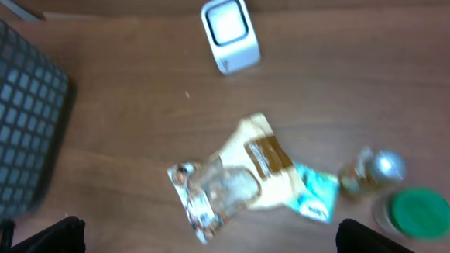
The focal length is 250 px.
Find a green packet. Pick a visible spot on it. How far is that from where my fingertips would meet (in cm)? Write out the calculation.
Where the fingertips would meet: at (216, 231), depth ~ 9.5 cm
Green packet: at (314, 202), depth ~ 40.5 cm
Forward = object depth - fingertip depth = 40.5 - 9.5 = 31.0 cm
Right of the fingertips ~ 15.9 cm
Down from the fingertips ~ 6.8 cm
Distance = sqrt(forward**2 + right**2 + down**2) = sqrt(31.0**2 + 15.9**2 + 6.8**2) = 35.5 cm
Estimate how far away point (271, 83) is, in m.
0.51
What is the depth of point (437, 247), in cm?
37.0
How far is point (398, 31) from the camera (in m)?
0.47
